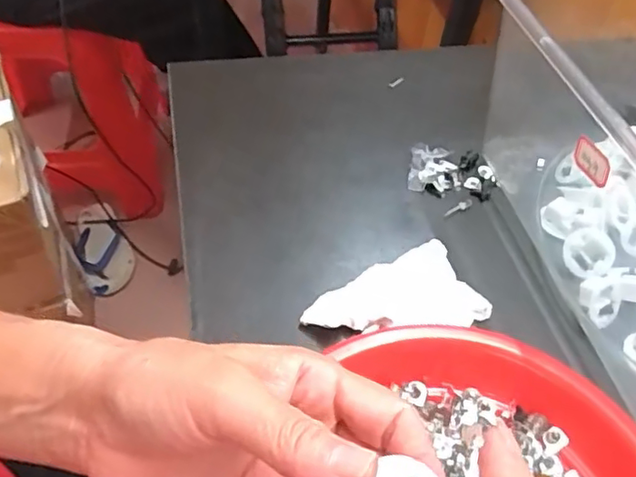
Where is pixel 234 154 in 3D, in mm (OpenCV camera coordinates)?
(-62, -65, 436)

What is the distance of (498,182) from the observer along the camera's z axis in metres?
0.42

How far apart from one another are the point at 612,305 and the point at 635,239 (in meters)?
0.06

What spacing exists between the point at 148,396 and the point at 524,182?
1.040 feet

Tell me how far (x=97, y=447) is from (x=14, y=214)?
60.1 centimetres

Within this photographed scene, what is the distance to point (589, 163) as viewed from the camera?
0.948ft

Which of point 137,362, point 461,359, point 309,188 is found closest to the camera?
point 137,362

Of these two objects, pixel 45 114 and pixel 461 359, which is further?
pixel 45 114

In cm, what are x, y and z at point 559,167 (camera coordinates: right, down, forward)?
(18.6, -5.5, 42.3)

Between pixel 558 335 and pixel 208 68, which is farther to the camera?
pixel 208 68

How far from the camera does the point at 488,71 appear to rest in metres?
0.49

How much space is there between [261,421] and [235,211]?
0.716ft

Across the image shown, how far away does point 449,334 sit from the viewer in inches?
12.74

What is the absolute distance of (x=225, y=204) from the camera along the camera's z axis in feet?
1.31

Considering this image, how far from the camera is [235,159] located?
433mm

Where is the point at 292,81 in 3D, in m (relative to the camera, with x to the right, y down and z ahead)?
(-0.022, -0.139, 0.497)

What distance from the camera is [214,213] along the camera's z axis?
392 millimetres

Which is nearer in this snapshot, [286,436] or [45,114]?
[286,436]

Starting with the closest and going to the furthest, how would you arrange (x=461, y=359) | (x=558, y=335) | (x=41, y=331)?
(x=41, y=331)
(x=461, y=359)
(x=558, y=335)

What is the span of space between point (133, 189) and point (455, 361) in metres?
1.02

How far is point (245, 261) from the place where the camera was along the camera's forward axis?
368mm

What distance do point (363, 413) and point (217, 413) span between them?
0.06 meters

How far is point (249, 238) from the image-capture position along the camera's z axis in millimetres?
382
